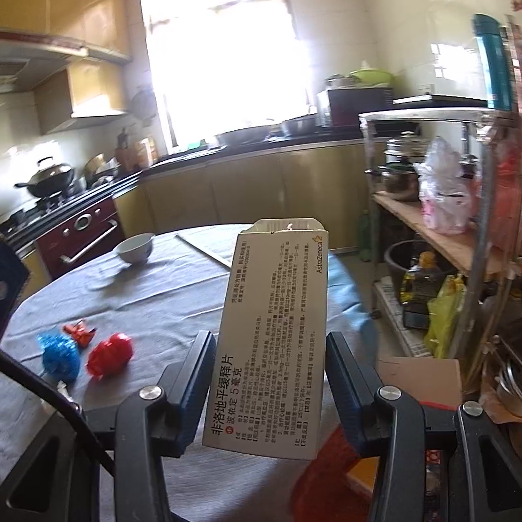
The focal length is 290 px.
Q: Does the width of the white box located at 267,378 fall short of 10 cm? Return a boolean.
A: true
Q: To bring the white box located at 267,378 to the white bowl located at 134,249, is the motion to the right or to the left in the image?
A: left
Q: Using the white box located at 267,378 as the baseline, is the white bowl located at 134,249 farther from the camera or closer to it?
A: farther
